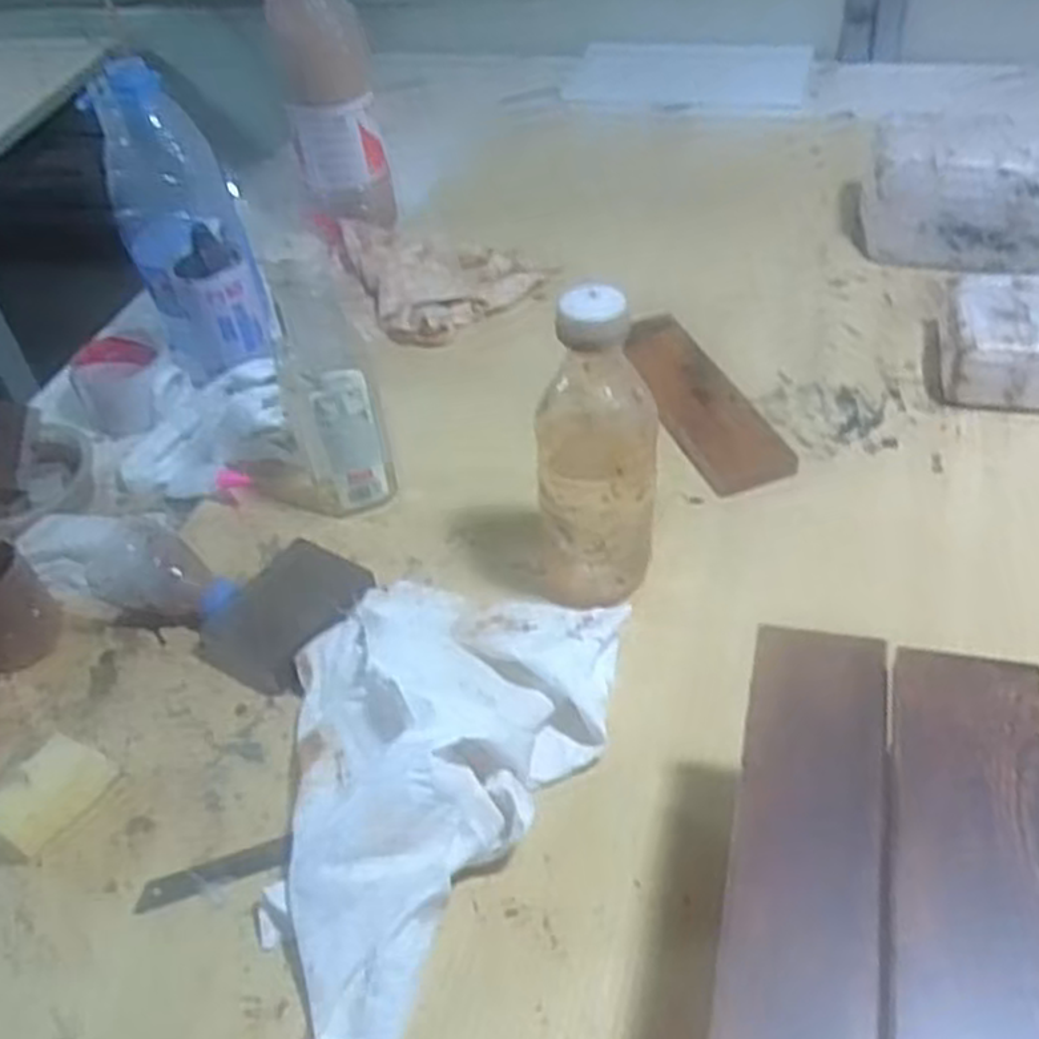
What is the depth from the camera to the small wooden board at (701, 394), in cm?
80.7
